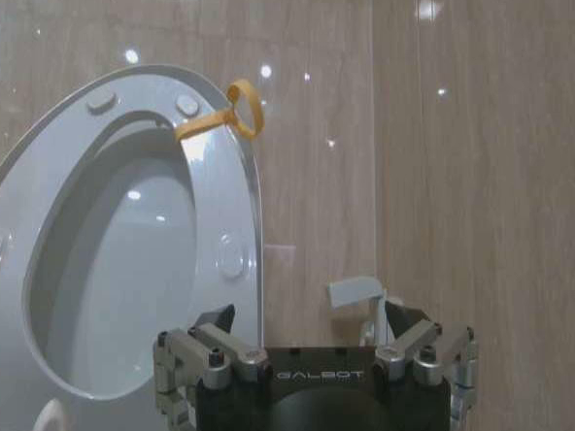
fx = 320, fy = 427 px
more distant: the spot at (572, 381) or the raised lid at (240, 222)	raised lid at (240, 222)
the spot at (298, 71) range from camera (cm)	86
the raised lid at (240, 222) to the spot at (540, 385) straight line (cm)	36
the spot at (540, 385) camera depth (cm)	31
